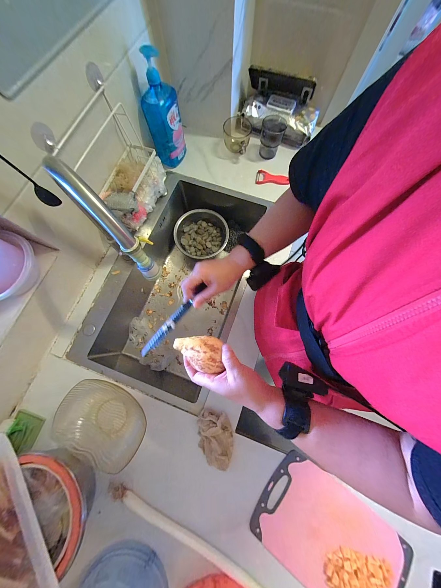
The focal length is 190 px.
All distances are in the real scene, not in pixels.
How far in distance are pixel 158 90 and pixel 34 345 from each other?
0.819 m

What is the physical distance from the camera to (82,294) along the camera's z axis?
62.1cm

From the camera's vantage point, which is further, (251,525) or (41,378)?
(41,378)

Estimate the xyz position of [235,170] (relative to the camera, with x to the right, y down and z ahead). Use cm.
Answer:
(5.8, -48.5, 75.5)

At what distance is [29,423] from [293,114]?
1.271 meters

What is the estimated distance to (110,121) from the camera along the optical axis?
519 millimetres

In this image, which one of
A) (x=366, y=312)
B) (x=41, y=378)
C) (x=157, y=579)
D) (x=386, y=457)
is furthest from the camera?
(x=41, y=378)

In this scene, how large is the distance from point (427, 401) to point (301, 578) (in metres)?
0.643

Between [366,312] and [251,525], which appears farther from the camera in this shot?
[251,525]

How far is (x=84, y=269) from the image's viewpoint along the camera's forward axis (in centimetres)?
61.0

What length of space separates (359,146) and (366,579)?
2.747 ft

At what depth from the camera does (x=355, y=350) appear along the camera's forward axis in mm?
223

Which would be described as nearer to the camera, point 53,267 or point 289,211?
point 289,211

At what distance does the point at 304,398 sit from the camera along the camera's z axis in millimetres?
289

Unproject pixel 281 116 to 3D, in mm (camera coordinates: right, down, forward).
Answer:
(216, -634, 685)

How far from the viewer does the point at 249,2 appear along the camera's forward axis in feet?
1.504

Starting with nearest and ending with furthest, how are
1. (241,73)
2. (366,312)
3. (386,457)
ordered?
(366,312) → (386,457) → (241,73)

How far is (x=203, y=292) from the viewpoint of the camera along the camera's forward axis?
1.204 ft

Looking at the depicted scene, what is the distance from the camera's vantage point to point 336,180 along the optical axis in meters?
0.207

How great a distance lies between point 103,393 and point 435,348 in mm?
685

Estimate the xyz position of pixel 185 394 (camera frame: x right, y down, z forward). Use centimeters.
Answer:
(-10.4, 30.0, 57.2)

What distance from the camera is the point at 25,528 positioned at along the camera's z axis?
1.217ft

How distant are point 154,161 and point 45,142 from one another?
29.0 centimetres
